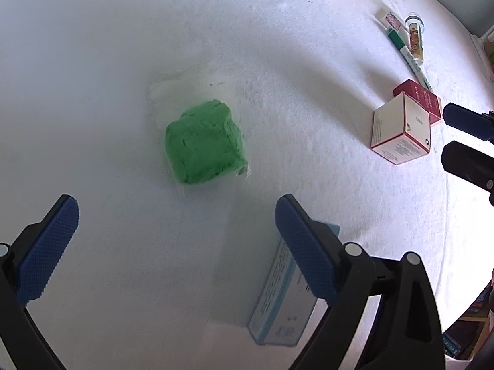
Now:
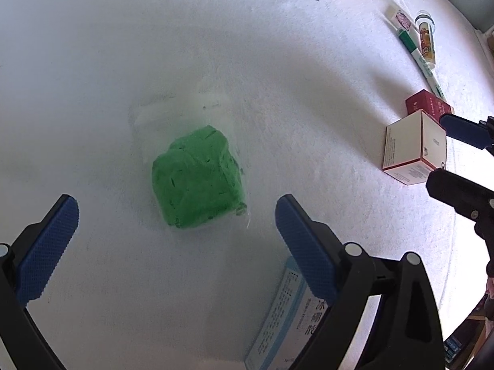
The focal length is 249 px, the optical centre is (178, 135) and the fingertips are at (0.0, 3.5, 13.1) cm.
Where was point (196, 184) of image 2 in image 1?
[204, 144]
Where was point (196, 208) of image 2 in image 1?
[204, 164]
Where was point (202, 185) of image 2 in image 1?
[209, 144]
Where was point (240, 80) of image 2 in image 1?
[242, 65]
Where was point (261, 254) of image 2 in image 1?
[261, 212]
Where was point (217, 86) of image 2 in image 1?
[222, 69]
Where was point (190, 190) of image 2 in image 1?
[199, 149]
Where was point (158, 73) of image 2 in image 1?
[171, 57]
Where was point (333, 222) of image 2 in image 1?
[326, 190]
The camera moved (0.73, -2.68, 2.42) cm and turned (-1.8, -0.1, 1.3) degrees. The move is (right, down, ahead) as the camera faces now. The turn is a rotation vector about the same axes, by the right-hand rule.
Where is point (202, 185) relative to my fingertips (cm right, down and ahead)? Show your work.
Match in image 1: (209, 144)
Lens distortion: small
Without the rotation = (209, 144) rotated by (1.8, 0.1, -1.3) degrees = (210, 135)
Shift in y = 135 - 185 = -50 px
Pixels from centre = 135 - 135 = 0 px
Depth = (focal length * move down - pixels from centre * move ahead) / shift = (249 * (-2.68) - 0 * 2.42) / (-50) = (-667.32 - 0) / (-50) = -667.32 / (-50) = 13.3 cm
Right of the camera = (x - centre x) * depth / focal length = (202 - 178) * 13.3 / 249 = 1.3 cm
Down from the camera = (y - centre y) * depth / focal length = (185 - 135) * 13.3 / 249 = 2.7 cm
From the fingertips = (right, down, depth) - fingertips = (1.3, 2.7, 13.3) - (0.0, 3.5, 13.1) = (1.3, -0.8, 0.2) cm
Would closing now pinch that exact spot? yes
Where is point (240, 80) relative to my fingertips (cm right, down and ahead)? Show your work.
Match in image 1: (242, 65)
Lens distortion: too large to triangulate
Depth: about 17.5 cm
Right of the camera: about 4.5 cm
Down from the camera: about -4.0 cm
From the fingertips = (right, down, depth) - fingertips = (4.5, -4.0, 17.5) - (0.0, 3.5, 13.1) = (4.5, -7.5, 4.4) cm
Would closing now pinch that exact spot? no
